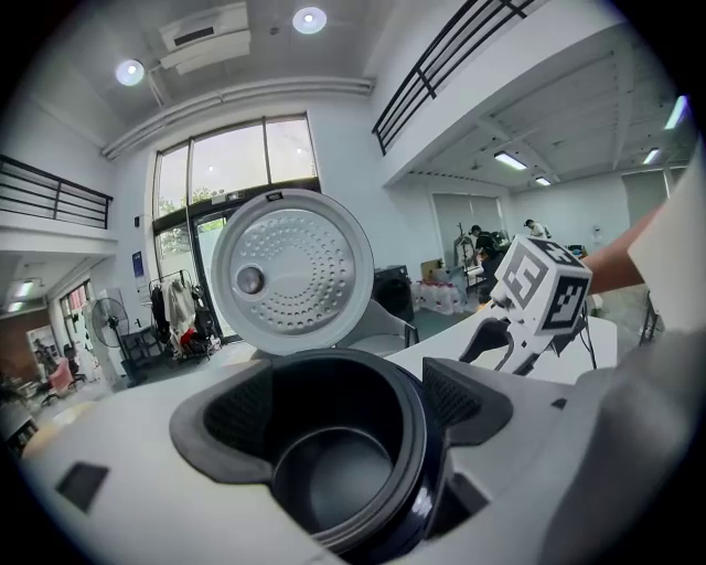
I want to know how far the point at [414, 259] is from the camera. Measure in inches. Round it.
about 140 inches
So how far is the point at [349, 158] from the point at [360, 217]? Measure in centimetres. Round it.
about 134 centimetres
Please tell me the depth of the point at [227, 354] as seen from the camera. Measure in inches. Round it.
about 103 inches
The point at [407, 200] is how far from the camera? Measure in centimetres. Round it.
about 345 centimetres
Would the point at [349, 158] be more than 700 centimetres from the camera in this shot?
no
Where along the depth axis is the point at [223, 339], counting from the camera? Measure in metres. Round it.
about 3.04 metres
